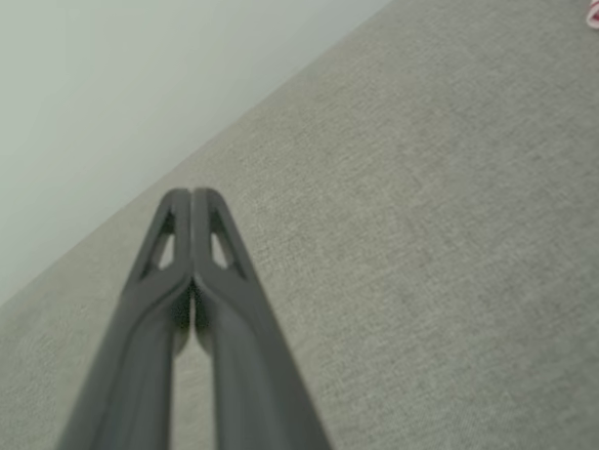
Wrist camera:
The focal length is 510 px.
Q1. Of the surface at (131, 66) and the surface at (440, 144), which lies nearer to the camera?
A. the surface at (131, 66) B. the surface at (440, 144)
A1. B.

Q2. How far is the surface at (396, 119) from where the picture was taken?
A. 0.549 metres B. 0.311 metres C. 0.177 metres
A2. B.

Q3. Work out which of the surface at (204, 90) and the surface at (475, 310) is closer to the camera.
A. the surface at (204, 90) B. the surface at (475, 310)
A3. B.

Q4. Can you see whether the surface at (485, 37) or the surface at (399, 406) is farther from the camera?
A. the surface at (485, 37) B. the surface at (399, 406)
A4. A.

